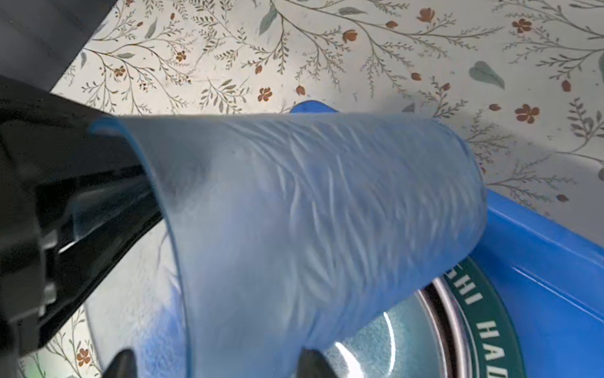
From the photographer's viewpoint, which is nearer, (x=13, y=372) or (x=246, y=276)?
(x=13, y=372)

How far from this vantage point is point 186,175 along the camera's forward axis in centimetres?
10.8

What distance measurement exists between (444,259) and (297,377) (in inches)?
3.66

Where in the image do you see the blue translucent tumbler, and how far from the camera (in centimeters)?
(309, 231), 12.6 centimeters

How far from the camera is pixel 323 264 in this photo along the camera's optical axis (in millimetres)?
128

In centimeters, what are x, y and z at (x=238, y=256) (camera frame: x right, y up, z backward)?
(-1.7, -1.5, -11.0)

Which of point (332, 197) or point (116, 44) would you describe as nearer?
point (332, 197)

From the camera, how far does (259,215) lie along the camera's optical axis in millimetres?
116

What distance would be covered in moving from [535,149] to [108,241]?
1.177 ft

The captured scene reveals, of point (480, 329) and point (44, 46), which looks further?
point (44, 46)

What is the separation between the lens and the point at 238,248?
0.361ft

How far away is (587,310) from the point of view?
0.354m

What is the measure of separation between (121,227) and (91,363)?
358mm

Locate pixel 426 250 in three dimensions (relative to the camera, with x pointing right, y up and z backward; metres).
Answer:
(0.040, -0.018, -0.165)

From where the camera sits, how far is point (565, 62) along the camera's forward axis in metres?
0.408

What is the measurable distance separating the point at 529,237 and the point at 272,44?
306mm

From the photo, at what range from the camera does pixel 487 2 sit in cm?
43.7

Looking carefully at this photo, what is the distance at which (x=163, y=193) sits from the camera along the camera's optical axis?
10.2 cm
